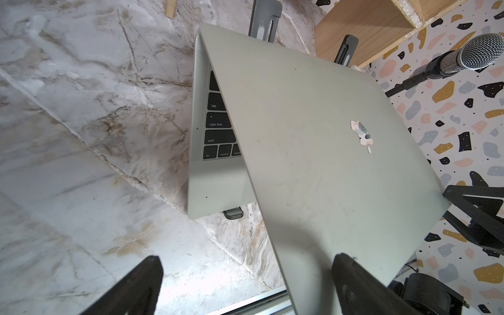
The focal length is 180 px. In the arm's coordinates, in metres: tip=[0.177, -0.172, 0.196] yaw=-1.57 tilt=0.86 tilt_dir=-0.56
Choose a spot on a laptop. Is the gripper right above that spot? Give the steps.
Laptop: pixel (202, 187)
Spot straight below the gripper: (179, 230)
Error right in the image: about 0.015 m
Error up in the image: about 0.053 m
Image right, in the arm's axes = (cos(yaw), sin(yaw)) = (cos(-1.57), sin(-1.57)) = (0.001, -1.000)
Image up, in the arm's axes = (-sin(yaw), cos(yaw)) = (1.000, 0.001)
Move = error right * image right + error up * image up = 0.015 * (0.001, -1.000) + 0.053 * (1.000, 0.001) = (0.053, -0.015) m
Target = tip + move = (0.177, -0.172) + (0.053, -0.015) = (0.230, -0.187) m
Length of the move = sqrt(0.053^2 + (-0.015)^2) = 0.055 m
Lined up (within 0.02 m)? 0.055 >= 0.02, so no
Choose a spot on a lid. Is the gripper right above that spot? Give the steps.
Lid: pixel (313, 163)
Spot straight below the gripper: (179, 230)
Error right in the image: about 0.051 m
Error up in the image: about 0.057 m
Image right, in the arm's axes = (cos(yaw), sin(yaw)) = (cos(-1.57), sin(-1.57)) = (0.001, -1.000)
Image up, in the arm's axes = (-sin(yaw), cos(yaw)) = (1.000, 0.001)
Move = error right * image right + error up * image up = 0.051 * (0.001, -1.000) + 0.057 * (1.000, 0.001) = (0.057, -0.051) m
Target = tip + move = (0.177, -0.172) + (0.057, -0.051) = (0.234, -0.223) m
Length of the move = sqrt(0.057^2 + (-0.051)^2) = 0.076 m
Lined up (within 0.02 m)? 0.076 >= 0.02, so no
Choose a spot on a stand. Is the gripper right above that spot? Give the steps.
Stand: pixel (266, 16)
Spot straight below the gripper: (179, 230)
Error right in the image: about 0.031 m
Error up in the image: about 0.195 m
Image right, in the arm's axes = (cos(yaw), sin(yaw)) = (cos(-1.57), sin(-1.57)) = (0.001, -1.000)
Image up, in the arm's axes = (-sin(yaw), cos(yaw)) = (1.000, 0.001)
Move = error right * image right + error up * image up = 0.031 * (0.001, -1.000) + 0.195 * (1.000, 0.001) = (0.195, -0.031) m
Target = tip + move = (0.177, -0.172) + (0.195, -0.031) = (0.372, -0.203) m
Length of the move = sqrt(0.195^2 + (-0.031)^2) = 0.197 m
Lined up (within 0.02 m)? 0.197 >= 0.02, so no
